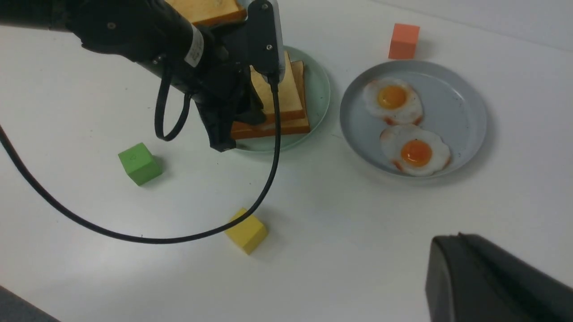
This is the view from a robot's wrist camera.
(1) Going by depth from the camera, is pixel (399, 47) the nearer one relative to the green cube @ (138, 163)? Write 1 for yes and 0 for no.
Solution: 0
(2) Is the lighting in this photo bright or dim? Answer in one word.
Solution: Bright
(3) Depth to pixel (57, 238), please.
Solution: 20.0 in
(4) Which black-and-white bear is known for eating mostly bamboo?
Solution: The giant panda is known for eating mostly bamboo.
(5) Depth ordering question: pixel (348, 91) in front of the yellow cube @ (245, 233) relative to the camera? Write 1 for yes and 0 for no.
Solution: 0
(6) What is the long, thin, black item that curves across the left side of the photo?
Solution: It is a cable attached to the robot arm.
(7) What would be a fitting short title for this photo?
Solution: Robot arm above a tabletop breakfast
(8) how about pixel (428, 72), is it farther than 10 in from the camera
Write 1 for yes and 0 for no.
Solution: 1
